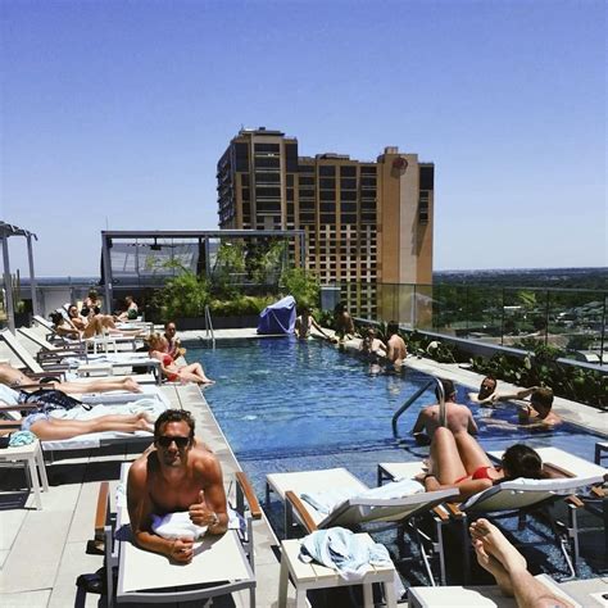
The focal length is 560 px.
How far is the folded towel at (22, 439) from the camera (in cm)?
473.0
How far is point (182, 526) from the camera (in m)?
3.100
